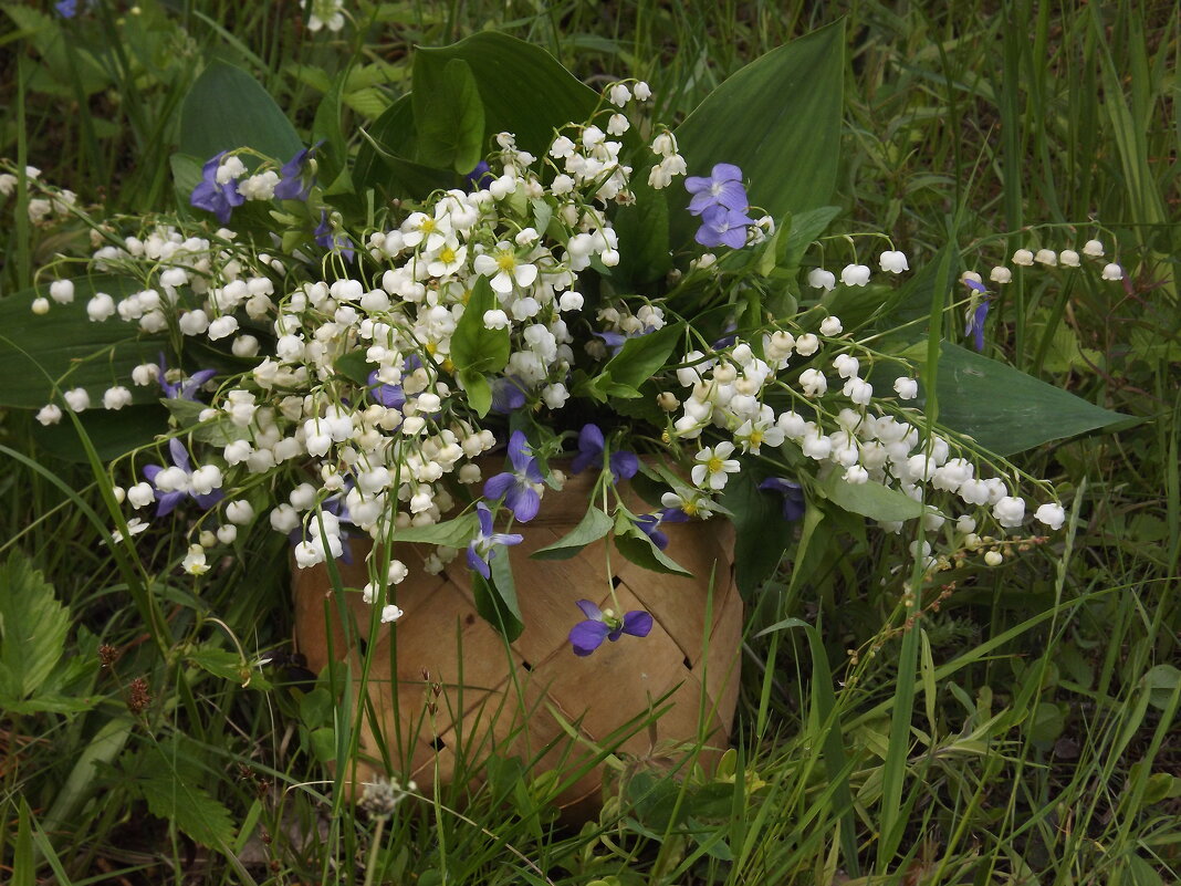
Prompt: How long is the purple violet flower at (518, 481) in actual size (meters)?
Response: 0.02 m

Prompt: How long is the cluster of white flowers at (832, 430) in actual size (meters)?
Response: 0.10 m

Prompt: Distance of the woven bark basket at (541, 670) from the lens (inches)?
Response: 20 in

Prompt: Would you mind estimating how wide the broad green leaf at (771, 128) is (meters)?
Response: 0.04 m

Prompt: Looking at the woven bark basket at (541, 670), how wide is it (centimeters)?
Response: 11 cm

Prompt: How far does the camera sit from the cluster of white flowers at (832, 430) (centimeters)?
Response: 51 cm

